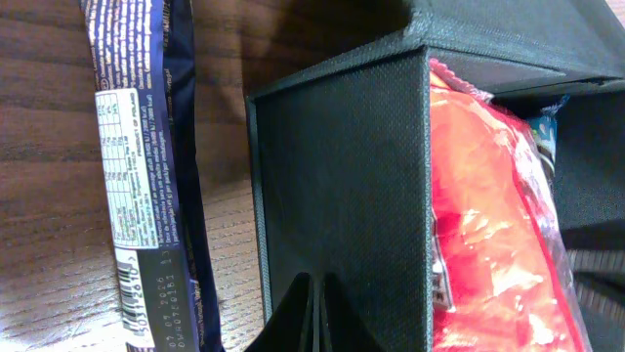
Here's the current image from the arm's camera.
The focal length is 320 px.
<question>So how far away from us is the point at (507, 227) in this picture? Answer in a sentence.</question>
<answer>Measured from the camera, the point at (507, 227) is 92 mm away.</answer>
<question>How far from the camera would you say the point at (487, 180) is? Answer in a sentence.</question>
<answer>From where the picture was taken, the point at (487, 180) is about 89 mm away.</answer>
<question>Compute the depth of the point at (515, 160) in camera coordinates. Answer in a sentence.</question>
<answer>Along the camera's viewing axis, the point at (515, 160) is 98 mm out.</answer>
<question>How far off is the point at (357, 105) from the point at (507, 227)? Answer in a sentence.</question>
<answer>In the real scene, the point at (507, 227) and the point at (357, 105) are separated by 59 mm, point to point.</answer>
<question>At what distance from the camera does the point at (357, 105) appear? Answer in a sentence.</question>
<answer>The range from the camera to the point at (357, 105) is 74 mm.</answer>
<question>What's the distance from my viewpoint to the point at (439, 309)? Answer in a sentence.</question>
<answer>Looking through the camera, the point at (439, 309) is about 85 mm away.</answer>
